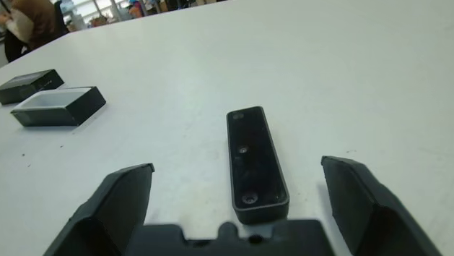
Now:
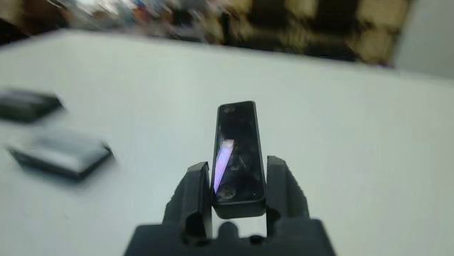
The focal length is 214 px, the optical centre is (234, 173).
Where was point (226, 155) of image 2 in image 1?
moved
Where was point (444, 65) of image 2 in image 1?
out of view
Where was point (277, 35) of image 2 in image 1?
out of view
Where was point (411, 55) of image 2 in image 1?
out of view
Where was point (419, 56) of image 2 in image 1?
out of view
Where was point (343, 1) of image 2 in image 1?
out of view
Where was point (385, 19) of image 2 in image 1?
out of view
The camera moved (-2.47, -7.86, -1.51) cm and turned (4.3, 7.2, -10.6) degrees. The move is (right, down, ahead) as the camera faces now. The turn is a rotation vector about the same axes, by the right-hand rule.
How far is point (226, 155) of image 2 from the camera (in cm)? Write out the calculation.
Same point in image 1: it moved, so can't triangulate
Depth ~ 12.0 cm
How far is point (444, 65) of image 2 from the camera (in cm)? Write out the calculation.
Same point in image 1: out of view, so can't triangulate
Depth ~ 200.3 cm
